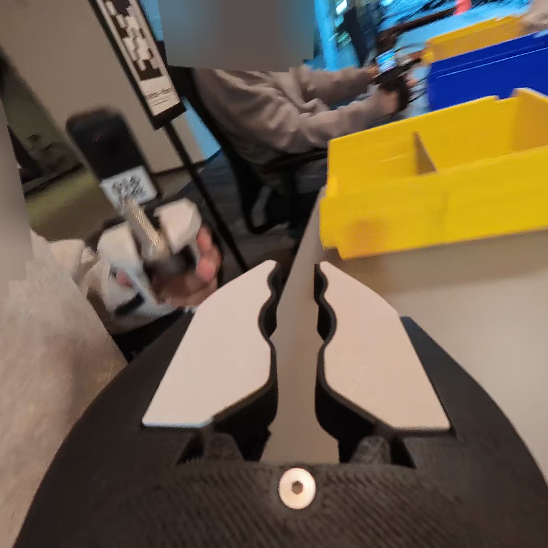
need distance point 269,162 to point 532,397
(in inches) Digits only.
34.8
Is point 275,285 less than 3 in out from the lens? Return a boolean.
false
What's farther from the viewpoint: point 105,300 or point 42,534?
point 105,300
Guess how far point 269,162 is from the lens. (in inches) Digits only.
37.3
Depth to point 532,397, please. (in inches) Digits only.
8.2
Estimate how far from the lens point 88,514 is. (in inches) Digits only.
2.0
